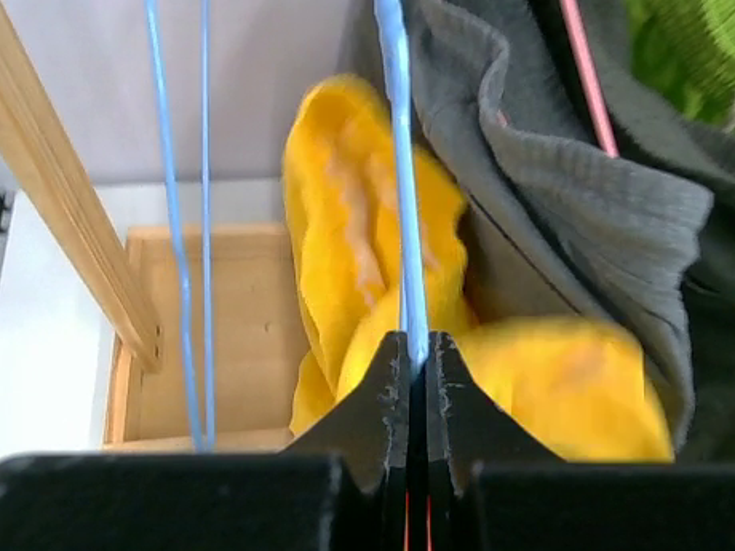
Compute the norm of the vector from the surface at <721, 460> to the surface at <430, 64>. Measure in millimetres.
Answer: 267mm or so.
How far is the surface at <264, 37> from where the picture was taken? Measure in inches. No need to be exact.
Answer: 23in or so.
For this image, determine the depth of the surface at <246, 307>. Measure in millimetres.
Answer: 689mm or so.
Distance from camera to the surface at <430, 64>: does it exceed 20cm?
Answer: yes
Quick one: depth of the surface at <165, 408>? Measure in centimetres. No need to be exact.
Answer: 63cm, roughly.
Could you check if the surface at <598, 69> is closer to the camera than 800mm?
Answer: yes
